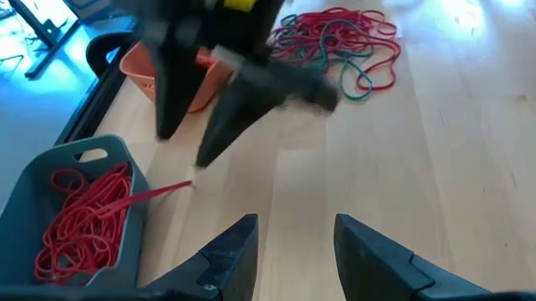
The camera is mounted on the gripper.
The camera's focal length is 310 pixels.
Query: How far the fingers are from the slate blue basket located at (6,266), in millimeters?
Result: 264 mm.
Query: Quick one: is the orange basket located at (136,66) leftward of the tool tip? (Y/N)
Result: Y.
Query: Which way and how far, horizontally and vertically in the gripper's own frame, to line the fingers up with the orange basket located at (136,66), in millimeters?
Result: Left 169 mm; up 51 mm.
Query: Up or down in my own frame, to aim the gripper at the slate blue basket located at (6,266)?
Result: Down.
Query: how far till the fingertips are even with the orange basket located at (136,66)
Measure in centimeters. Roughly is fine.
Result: 28 cm.
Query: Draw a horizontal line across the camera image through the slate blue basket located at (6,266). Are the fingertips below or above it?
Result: Above.
